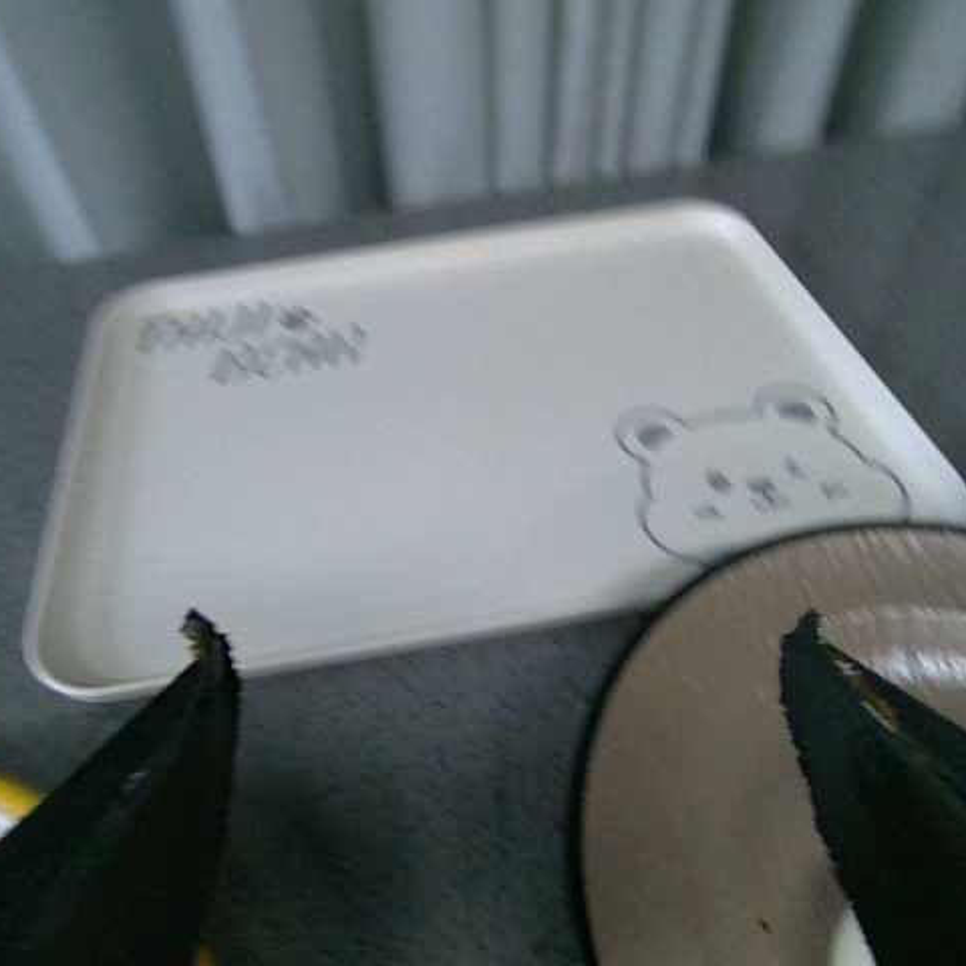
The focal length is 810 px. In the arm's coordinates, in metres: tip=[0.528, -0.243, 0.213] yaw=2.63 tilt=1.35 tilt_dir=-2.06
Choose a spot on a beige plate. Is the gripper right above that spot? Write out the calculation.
Beige plate: at (703, 860)
Going straight down, the gripper lands: below the picture
Error right in the picture: about 0.063 m
Error up in the picture: about 0.035 m
Picture right, in the arm's axes = (cos(yaw), sin(yaw)) = (cos(2.63), sin(2.63)) = (-0.872, 0.490)
Picture up, in the arm's axes = (-sin(yaw), cos(yaw)) = (-0.490, -0.872)
Move = error right * picture right + error up * picture up = 0.063 * (-0.872, 0.490) + 0.035 * (-0.490, -0.872) = (-0.072, 0.000) m
Target = tip + move = (0.528, -0.243) + (-0.072, 0.000) = (0.456, -0.243) m
Length of the move = sqrt((-0.072)^2 + 0.000^2) = 0.072 m
Lined up (within 0.02 m)? 0.072 >= 0.02, so no
